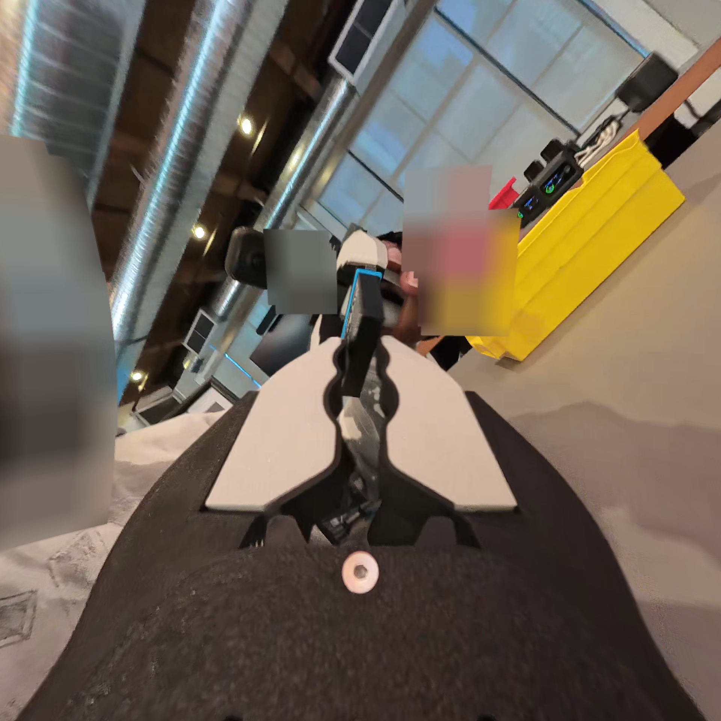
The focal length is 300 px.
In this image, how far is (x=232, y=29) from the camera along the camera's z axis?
1802mm

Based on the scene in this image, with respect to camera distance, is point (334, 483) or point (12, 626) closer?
point (334, 483)

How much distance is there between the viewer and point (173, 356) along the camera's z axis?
4798mm

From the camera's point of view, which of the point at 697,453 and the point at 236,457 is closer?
the point at 236,457

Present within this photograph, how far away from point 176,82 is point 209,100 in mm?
204

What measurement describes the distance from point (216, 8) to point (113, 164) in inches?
51.87

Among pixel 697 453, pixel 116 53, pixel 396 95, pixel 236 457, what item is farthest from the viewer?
pixel 396 95

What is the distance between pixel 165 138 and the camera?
6.785 feet

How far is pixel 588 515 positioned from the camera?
61 millimetres

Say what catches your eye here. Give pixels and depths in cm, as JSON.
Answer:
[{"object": "red bin", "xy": [503, 197], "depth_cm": 76.0}]

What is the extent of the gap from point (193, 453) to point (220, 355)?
5.28 metres

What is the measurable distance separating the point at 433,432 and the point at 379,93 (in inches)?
182.30

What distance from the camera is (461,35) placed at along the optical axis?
315.7 cm

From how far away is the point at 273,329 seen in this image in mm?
3308

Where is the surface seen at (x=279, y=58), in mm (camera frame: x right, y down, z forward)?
(-691, -2590, 2593)

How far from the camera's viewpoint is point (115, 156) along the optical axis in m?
2.28

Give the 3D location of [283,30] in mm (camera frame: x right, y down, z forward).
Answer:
(-659, -2829, 2597)

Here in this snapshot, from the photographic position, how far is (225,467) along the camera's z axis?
7.1cm
